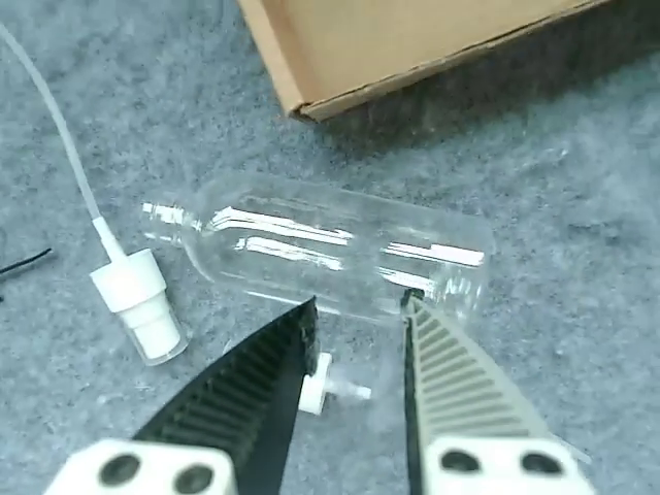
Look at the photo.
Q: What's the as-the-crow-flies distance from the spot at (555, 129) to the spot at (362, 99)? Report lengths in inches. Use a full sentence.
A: Measured point to point, the spot at (555, 129) and the spot at (362, 99) are 2.7 in apart.
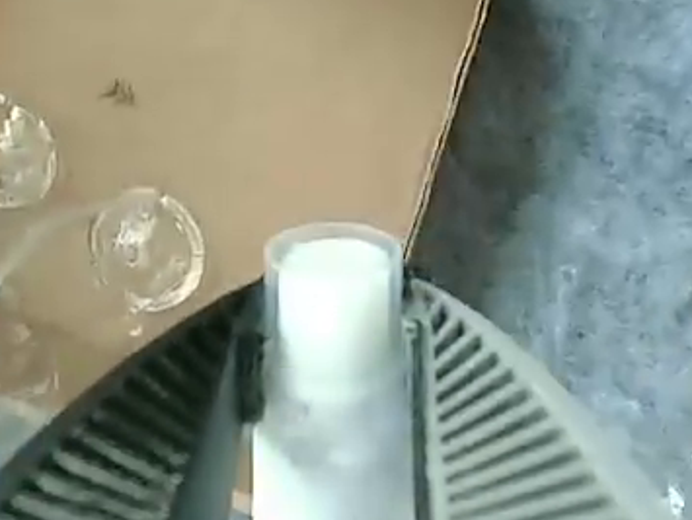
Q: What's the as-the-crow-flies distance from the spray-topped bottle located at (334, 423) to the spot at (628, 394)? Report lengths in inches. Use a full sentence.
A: Measured point to point, the spray-topped bottle located at (334, 423) and the spot at (628, 394) are 5.4 in apart.
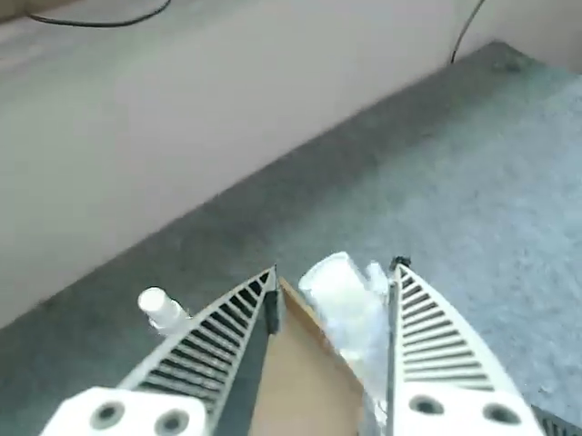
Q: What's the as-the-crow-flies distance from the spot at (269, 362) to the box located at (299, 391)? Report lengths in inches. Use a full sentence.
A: Measured point to point, the spot at (269, 362) and the box located at (299, 391) are 1.5 in apart.
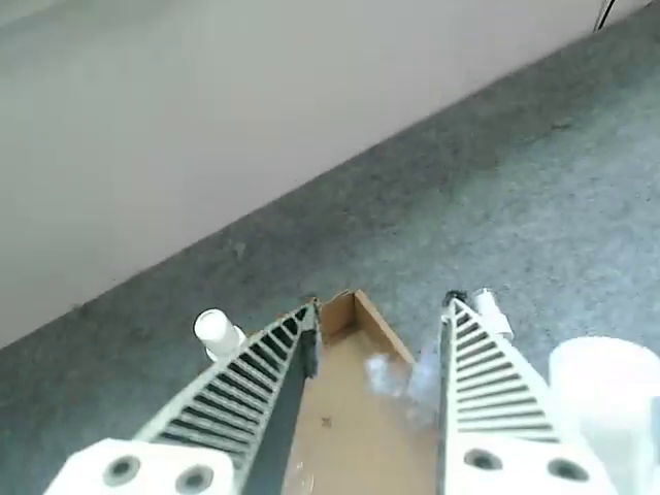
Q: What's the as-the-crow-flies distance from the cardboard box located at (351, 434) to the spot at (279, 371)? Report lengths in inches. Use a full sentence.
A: Measured point to point, the cardboard box located at (351, 434) and the spot at (279, 371) are 9.7 in apart.
